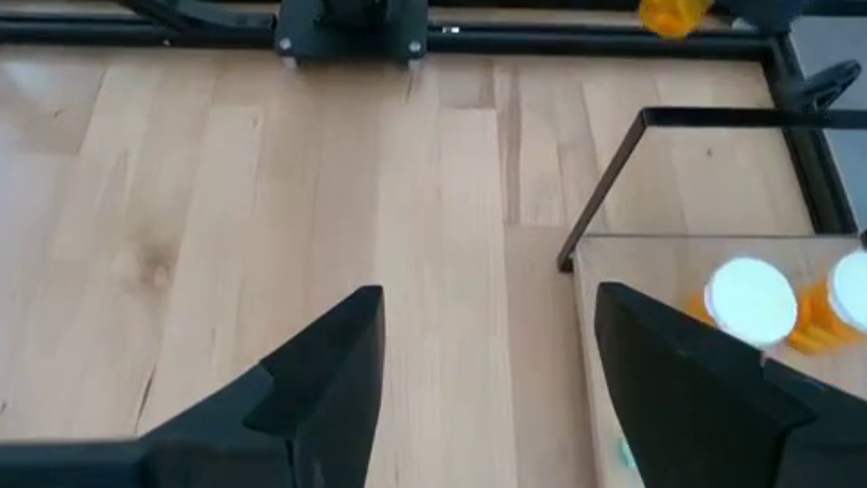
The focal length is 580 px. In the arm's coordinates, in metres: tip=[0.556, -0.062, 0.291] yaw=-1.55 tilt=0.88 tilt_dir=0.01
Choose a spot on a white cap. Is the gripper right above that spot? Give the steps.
White cap: at (752, 304)
Where the gripper would land: (440, 471)
Offset right in the picture ≈ 0.157 m
Offset up in the picture ≈ 0.069 m
Picture right, in the arm's axes = (cos(yaw), sin(yaw)) = (cos(-1.55), sin(-1.55)) = (0.021, -1.000)
Picture up, in the arm's axes = (-sin(yaw), cos(yaw)) = (1.000, 0.021)
Move = offset right × picture right + offset up × picture up = 0.157 × (0.021, -1.000) + 0.069 × (1.000, 0.021) = (0.072, -0.156) m
Target = tip + move = (0.556, -0.062) + (0.072, -0.156) = (0.628, -0.218) m
Distance to move = √(0.072² + (-0.156)²) = 0.172 m
Lined up (within 0.02 m)? 0.172 ≥ 0.02, so no
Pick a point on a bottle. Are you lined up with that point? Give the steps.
Bottle: at (676, 2)
Where the gripper would land: (440, 471)
Offset right in the picture ≈ 0.135 m
Offset up in the picture ≈ 0.241 m
Picture right, in the arm's axes = (cos(yaw), sin(yaw)) = (cos(-1.55), sin(-1.55)) = (0.021, -1.000)
Picture up, in the arm's axes = (-sin(yaw), cos(yaw)) = (1.000, 0.021)
Move = offset right × picture right + offset up × picture up = 0.135 × (0.021, -1.000) + 0.241 × (1.000, 0.021) = (0.244, -0.130) m
Target = tip + move = (0.556, -0.062) + (0.244, -0.130) = (0.800, -0.192) m
Distance to move = √(0.244² + (-0.130)²) = 0.276 m
Lined up (within 0.02 m)? 0.276 ≥ 0.02, so no
